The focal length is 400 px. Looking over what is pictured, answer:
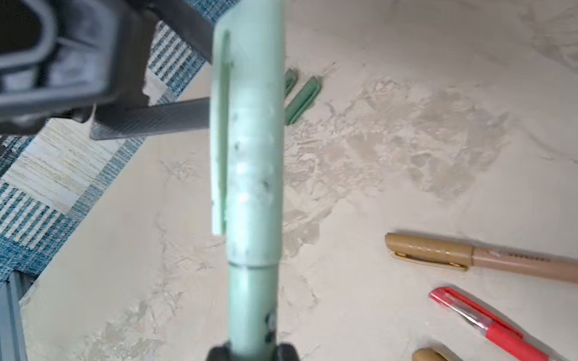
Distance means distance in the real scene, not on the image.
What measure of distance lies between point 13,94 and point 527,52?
1.183 feet

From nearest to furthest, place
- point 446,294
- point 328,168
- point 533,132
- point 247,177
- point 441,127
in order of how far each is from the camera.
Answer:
point 247,177, point 446,294, point 533,132, point 441,127, point 328,168

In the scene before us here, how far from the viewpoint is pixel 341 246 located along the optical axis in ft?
1.097

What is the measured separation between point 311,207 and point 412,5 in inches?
8.90

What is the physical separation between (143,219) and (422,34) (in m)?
0.371

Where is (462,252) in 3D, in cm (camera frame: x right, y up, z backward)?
(11.0, -4.2, -27.6)

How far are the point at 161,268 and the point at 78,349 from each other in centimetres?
13.0

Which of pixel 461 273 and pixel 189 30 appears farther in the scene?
pixel 461 273

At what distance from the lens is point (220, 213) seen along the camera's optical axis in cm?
9.2

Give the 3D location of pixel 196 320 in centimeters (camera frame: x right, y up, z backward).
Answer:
(-8.8, -12.0, -37.6)

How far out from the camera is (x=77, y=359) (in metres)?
0.436

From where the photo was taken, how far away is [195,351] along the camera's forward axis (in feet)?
1.181

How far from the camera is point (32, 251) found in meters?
0.610

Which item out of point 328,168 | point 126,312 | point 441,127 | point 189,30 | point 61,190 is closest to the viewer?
point 189,30

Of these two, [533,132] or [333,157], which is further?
[333,157]

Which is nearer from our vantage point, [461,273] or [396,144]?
[461,273]

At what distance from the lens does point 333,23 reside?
471 mm

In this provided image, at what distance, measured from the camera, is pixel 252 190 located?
86 mm

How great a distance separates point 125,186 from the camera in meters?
0.545

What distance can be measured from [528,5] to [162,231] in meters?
0.415

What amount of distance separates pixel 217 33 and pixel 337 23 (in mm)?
408

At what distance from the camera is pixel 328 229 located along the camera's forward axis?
348 millimetres

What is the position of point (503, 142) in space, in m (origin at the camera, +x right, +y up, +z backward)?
(0.154, 0.027, -0.305)
